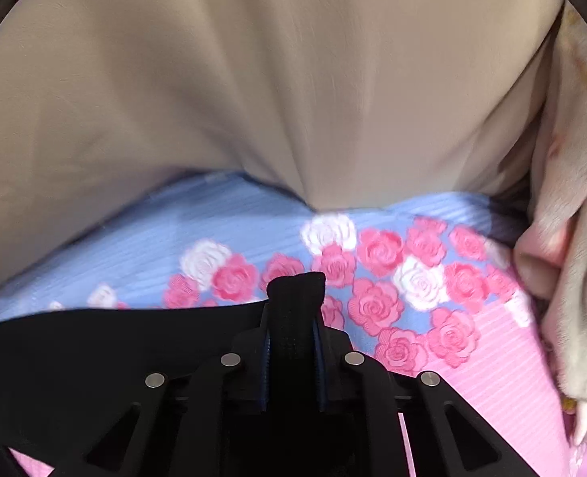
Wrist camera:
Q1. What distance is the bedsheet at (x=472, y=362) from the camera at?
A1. Approx. 11.8 cm

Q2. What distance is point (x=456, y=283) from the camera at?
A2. Approx. 15.5 cm

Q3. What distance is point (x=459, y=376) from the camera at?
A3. Approx. 11.5 cm

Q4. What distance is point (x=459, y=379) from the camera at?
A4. Approx. 11.4 cm

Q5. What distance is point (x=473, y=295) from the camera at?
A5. Approx. 14.7 cm

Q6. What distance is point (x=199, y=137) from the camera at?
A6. Approx. 15.0 cm

